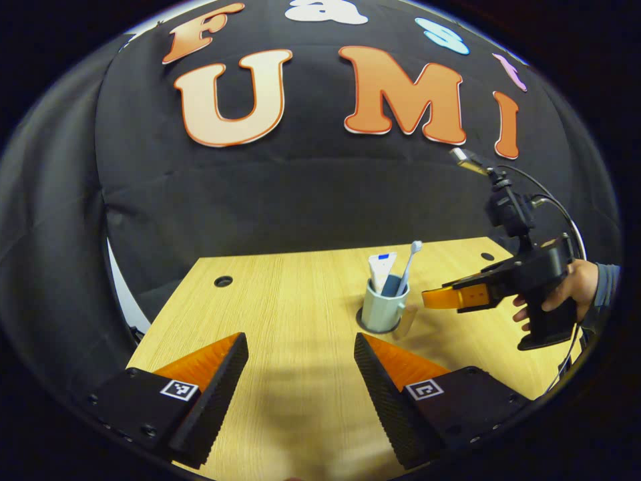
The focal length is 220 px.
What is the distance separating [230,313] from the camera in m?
0.46

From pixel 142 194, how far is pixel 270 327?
0.57 meters

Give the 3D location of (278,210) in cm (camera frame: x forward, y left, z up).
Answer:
(59.8, 11.9, 10.0)

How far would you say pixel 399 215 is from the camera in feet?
2.12

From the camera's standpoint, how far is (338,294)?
527 millimetres

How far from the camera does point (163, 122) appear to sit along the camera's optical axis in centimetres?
38.5

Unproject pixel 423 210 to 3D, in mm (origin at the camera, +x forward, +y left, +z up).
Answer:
(641, -342, 114)

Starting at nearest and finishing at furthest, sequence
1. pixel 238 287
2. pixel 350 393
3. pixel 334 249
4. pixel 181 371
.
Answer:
pixel 181 371 → pixel 350 393 → pixel 238 287 → pixel 334 249

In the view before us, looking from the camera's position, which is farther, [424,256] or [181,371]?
[424,256]

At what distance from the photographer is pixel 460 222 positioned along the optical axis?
2.247 feet

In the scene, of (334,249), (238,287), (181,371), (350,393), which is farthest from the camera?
(334,249)

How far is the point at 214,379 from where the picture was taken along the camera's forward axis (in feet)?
0.25

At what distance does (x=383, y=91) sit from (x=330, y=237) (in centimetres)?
51.6

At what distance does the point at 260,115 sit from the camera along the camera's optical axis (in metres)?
0.43

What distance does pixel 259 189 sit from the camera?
554mm

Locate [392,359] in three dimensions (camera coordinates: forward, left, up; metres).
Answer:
(0.106, -0.046, -0.081)

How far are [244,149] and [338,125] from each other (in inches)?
9.97

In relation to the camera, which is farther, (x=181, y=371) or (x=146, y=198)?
(x=146, y=198)

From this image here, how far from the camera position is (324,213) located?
61.8cm

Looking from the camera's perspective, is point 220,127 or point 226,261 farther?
point 226,261

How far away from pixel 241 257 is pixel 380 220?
476 millimetres

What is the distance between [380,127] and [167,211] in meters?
0.67

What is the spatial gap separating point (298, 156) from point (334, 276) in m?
0.38
